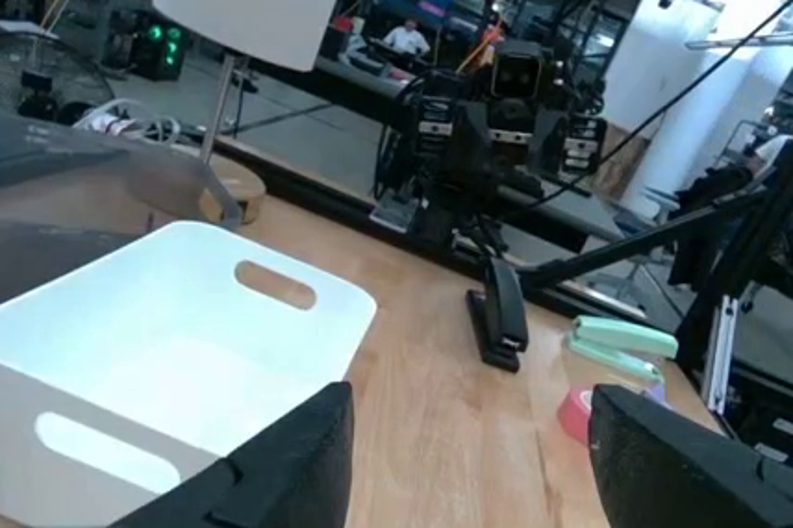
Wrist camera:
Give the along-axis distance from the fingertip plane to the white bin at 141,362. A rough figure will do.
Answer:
9 in along the approach axis.
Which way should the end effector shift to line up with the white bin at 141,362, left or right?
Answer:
Left.
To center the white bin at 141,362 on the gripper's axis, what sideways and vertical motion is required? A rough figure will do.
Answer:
Move 7 in left and 4 in down.
